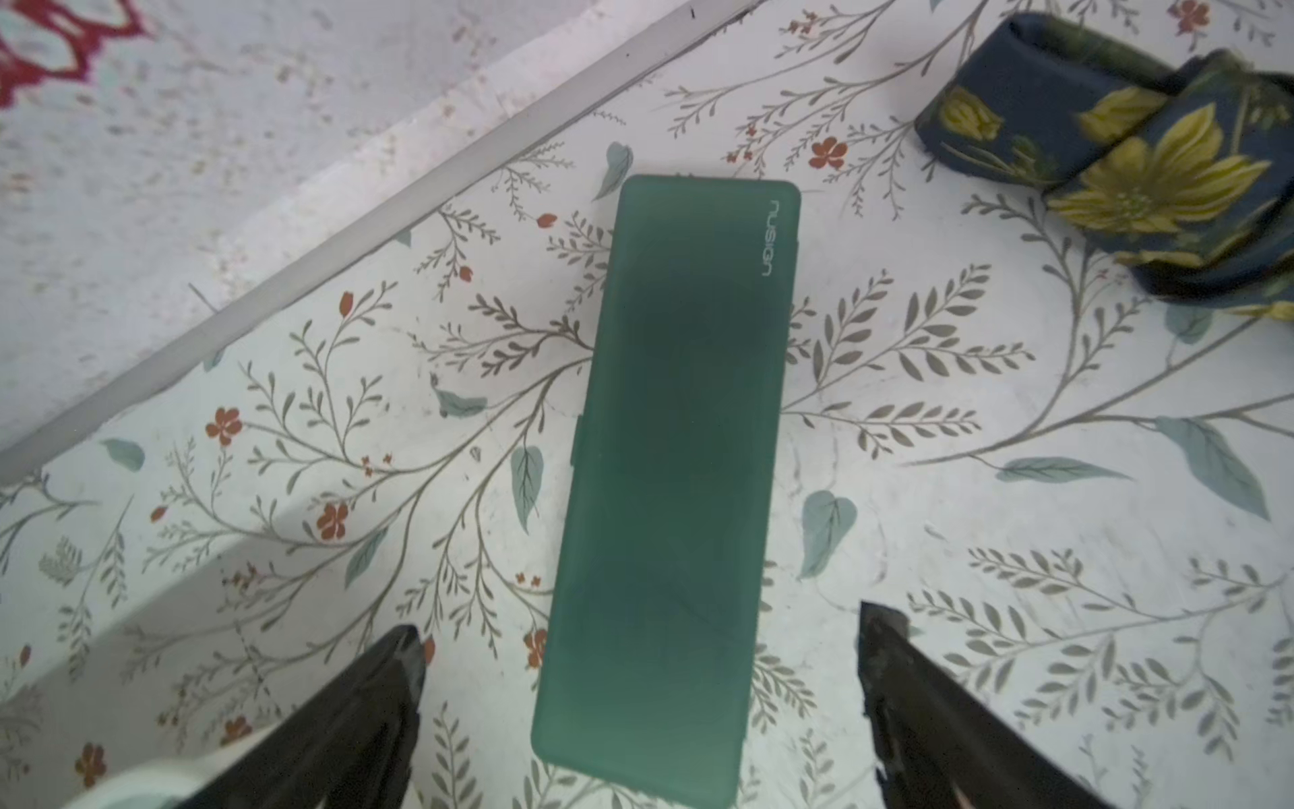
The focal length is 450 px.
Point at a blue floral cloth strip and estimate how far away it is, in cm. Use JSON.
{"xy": [1152, 150], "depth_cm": 13.0}
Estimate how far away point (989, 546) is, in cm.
15.9
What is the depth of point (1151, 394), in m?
0.159
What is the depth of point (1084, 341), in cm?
16.5
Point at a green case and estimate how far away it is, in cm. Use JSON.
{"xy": [649, 655], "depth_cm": 15.3}
